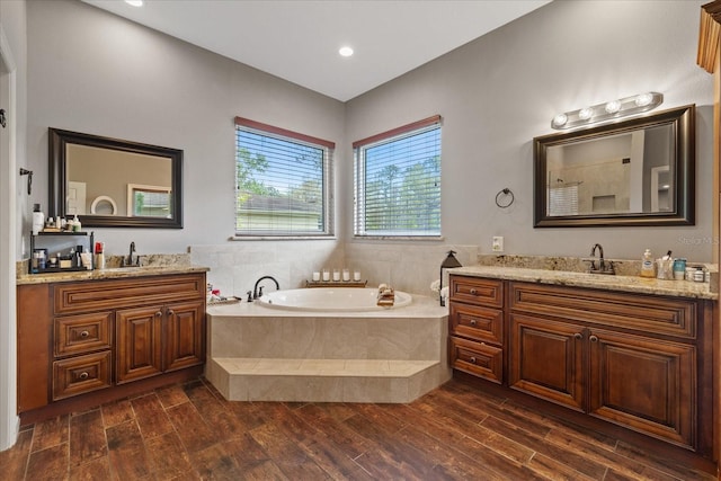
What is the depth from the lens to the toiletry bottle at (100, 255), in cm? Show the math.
Edge pixels: (99, 241), (99, 270)
True size parallel to the image plane ≈ 21.2 cm
Apparent size = 270 - 241 = 29 px
Focal length ≈ 340 px
Depth = focal length × true size / apparent size = 340 × 21.2 / 29 = 248.6 cm
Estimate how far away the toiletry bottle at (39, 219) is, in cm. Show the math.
Edge pixels: (37, 203), (37, 234)
True size parallel to the image plane ≈ 20.5 cm
Apparent size = 234 - 203 = 31 px
Depth = focal length × true size / apparent size = 340 × 20.5 / 31 = 224.8 cm
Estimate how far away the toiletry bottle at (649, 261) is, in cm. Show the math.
Edge pixels: (648, 248), (648, 278)
True size parallel to the image plane ≈ 17.9 cm
Apparent size = 278 - 248 = 30 px
Depth = focal length × true size / apparent size = 340 × 17.9 / 30 = 202.9 cm
